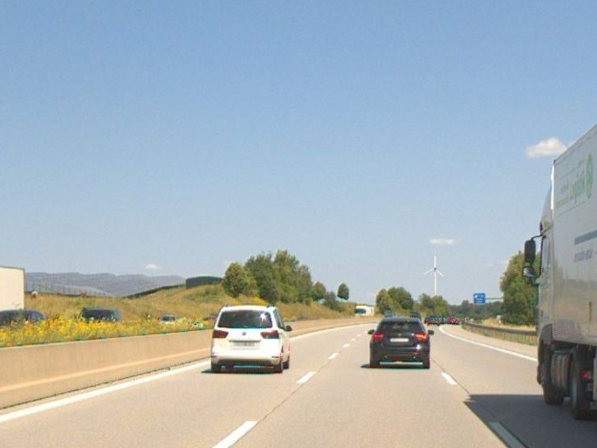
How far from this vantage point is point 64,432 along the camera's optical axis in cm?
1814

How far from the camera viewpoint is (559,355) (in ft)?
75.8

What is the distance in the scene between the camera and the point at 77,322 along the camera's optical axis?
32307mm

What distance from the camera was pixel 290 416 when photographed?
21.0 metres

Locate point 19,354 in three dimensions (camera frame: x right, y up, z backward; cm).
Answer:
(-474, -213, -2442)

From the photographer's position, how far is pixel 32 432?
18162 mm

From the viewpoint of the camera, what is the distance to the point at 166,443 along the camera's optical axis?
16768 mm

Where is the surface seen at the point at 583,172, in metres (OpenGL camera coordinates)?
(4.07, 0.70, -19.94)

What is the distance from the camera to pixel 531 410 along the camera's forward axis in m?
22.5

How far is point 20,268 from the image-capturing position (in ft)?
253

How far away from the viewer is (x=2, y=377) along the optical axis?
23.1 metres
